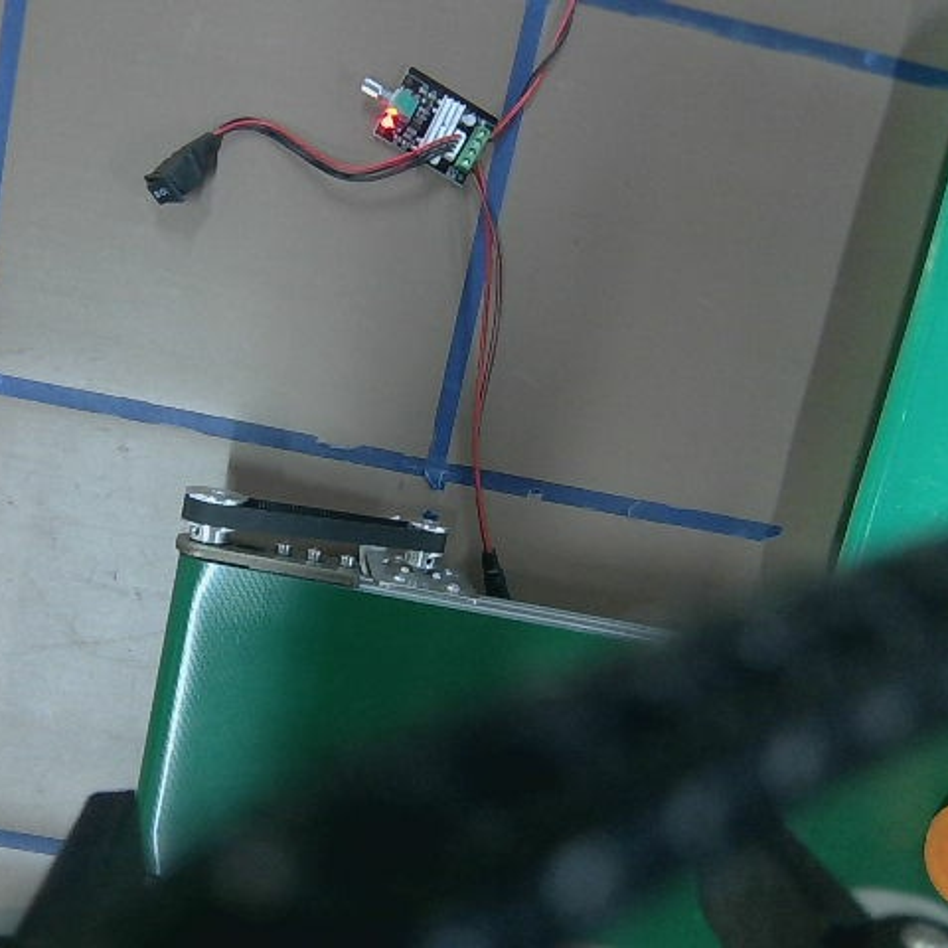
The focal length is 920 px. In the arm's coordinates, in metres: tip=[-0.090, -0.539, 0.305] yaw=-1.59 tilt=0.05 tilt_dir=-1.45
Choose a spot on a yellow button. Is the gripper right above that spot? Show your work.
Yellow button: pixel (937, 848)
Where the gripper would land: (410, 806)
Gap right in the image ≈ 0.277 m
Gap up in the image ≈ -0.150 m
Image right, in the arm's axes = (cos(yaw), sin(yaw)) = (cos(-1.59), sin(-1.59)) = (-0.019, -1.000)
Image up, in the arm's axes = (-sin(yaw), cos(yaw)) = (1.000, -0.019)
Move = gap right × image right + gap up × image up = 0.277 × (-0.019, -1.000) + (-0.150) × (1.000, -0.019) = (-0.155, -0.274) m
Goal = tip + move = (-0.090, -0.539) + (-0.155, -0.274) = (-0.245, -0.813) m
Distance to move = √((-0.155)² + (-0.274)²) = 0.315 m
Lined up (within 0.02 m)? 0.315 ≥ 0.02, so no
